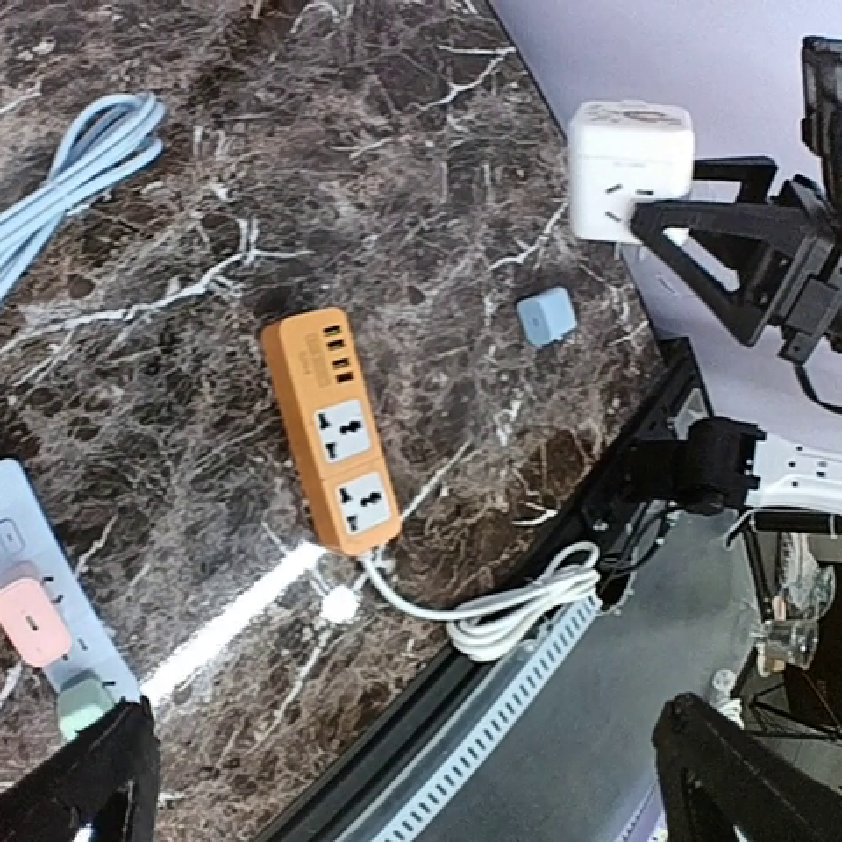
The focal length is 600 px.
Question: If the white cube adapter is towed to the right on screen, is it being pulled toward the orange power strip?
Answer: No.

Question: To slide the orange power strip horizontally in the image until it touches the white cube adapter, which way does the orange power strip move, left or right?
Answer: Right.

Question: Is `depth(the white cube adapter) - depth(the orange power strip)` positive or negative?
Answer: Negative.

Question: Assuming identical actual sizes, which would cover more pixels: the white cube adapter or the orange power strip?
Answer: The white cube adapter.

